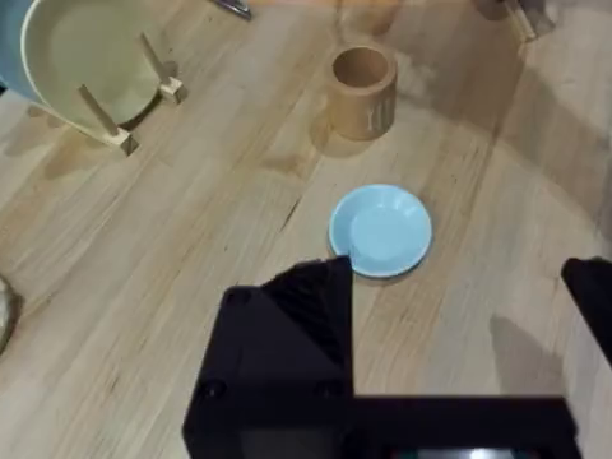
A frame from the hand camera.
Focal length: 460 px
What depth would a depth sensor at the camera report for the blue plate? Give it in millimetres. 363
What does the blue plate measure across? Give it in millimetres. 79
